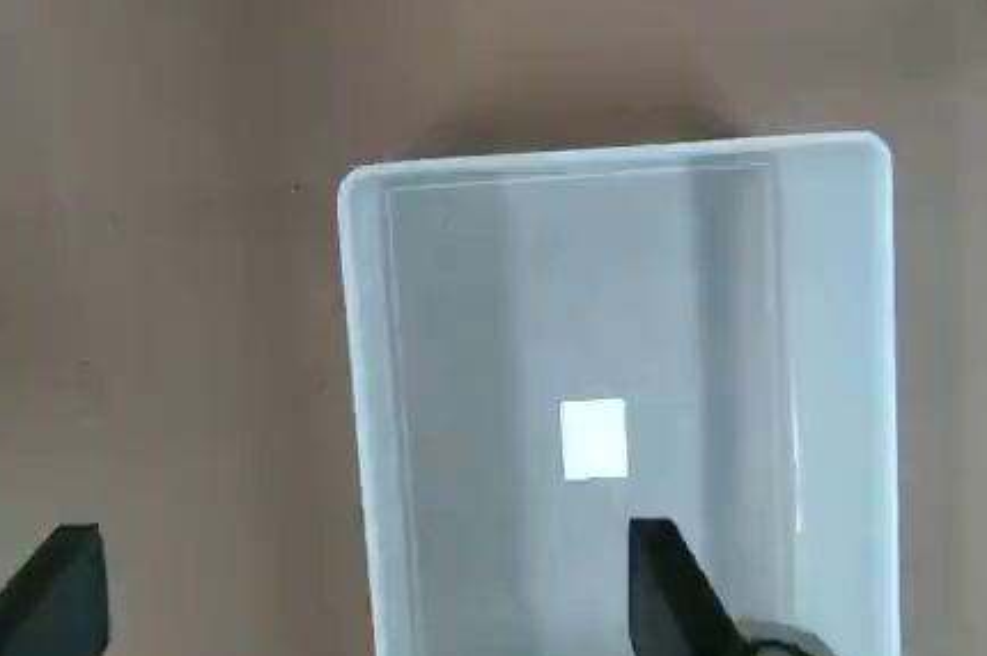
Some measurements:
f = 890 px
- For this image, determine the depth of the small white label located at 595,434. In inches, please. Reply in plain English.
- The small white label located at 595,434 sits 19.4in from the camera.
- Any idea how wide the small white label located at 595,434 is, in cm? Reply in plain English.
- For the small white label located at 595,434, the width is 3.4cm.
